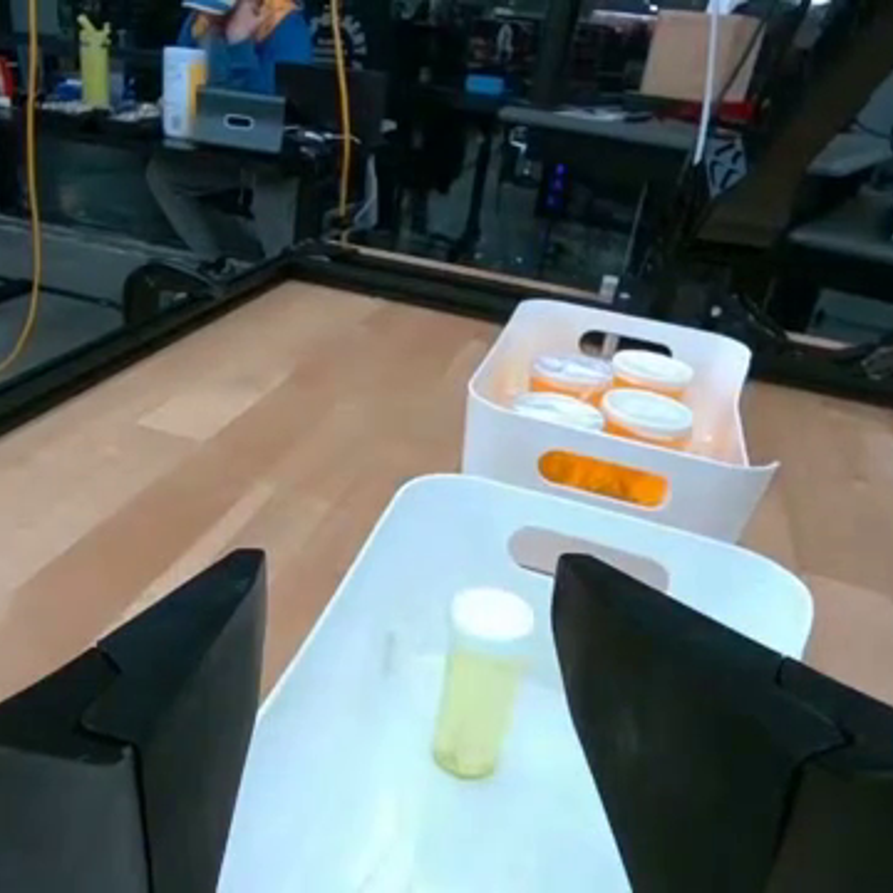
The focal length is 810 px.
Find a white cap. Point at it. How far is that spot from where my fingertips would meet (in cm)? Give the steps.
Where the fingertips would meet: pixel (416, 594), depth ≈ 11.0 cm
White cap: pixel (641, 410), depth ≈ 40.6 cm
Forward = object depth - fingertip depth = 40.6 - 11.0 = 29.6 cm
Right of the fingertips ≈ 14.1 cm
Down from the fingertips ≈ -4.1 cm
Total distance = √(forward² + right² + down²) = √(29.6² + 14.1² + (-4.1)²) = 33.0 cm
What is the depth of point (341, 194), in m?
2.372
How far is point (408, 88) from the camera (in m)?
2.885
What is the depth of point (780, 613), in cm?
26.1
